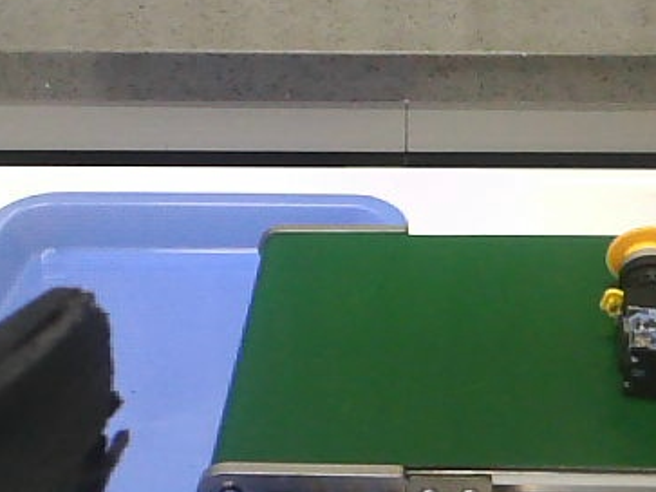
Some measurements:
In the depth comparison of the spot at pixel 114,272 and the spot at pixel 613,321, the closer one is the spot at pixel 613,321.
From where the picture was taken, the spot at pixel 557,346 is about 402 millimeters away.
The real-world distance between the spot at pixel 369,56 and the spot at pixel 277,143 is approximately 99 millimeters.
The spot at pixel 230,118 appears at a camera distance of 629 millimeters.
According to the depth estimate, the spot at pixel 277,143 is 642 millimeters from the camera.
